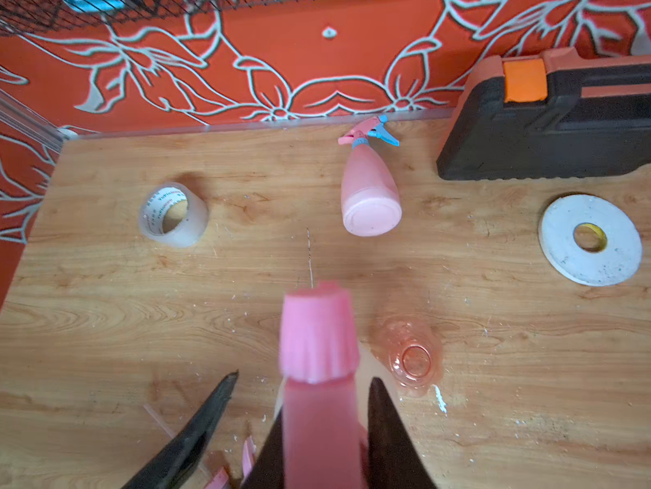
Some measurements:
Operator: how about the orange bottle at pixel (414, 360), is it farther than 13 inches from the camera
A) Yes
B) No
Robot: B
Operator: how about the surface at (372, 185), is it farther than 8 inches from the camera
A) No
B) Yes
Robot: B
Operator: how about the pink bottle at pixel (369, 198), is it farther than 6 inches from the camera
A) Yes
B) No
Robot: A
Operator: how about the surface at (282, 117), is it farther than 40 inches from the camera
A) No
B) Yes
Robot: A
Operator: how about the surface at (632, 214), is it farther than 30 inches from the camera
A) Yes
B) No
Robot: B
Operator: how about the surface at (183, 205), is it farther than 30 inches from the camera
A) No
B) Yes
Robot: A
